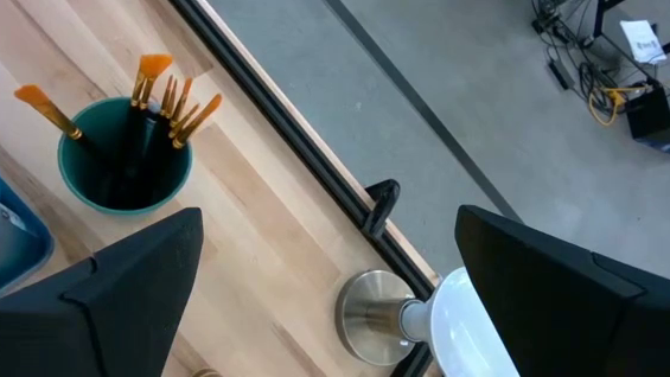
Measuring x from the photo's centre, increasing to the right, is the green cup's horizontal error negative or positive?
A. positive
B. negative
Answer:
B. negative
If this photo were flipped left to right, which half would the green cup appear in, left or right?
A. right
B. left
Answer:
A. right
